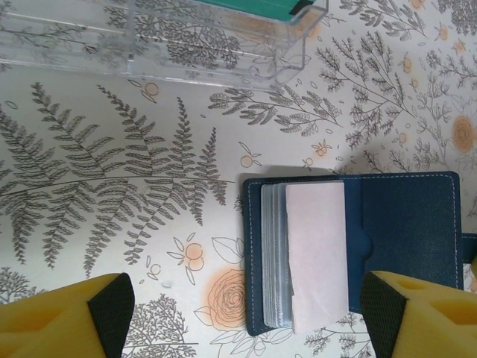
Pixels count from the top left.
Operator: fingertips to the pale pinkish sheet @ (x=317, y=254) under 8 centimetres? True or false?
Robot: false
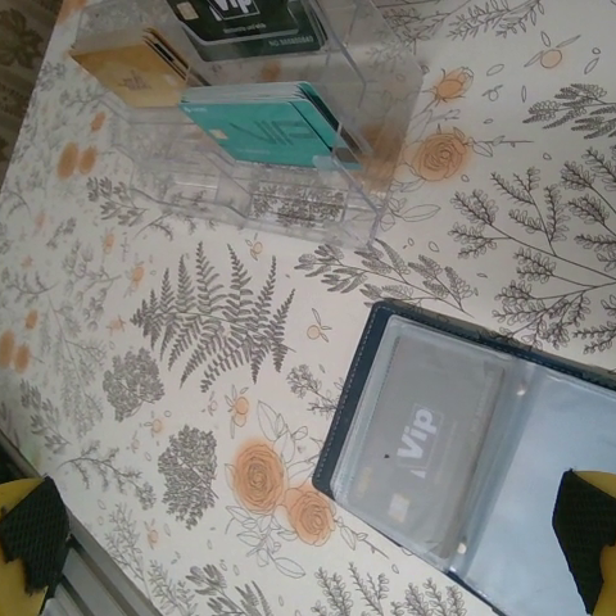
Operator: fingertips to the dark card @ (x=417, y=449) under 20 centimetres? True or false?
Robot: true
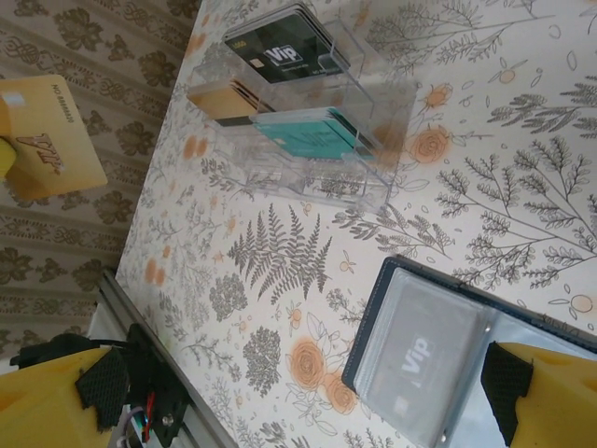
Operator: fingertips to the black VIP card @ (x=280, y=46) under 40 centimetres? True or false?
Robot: true
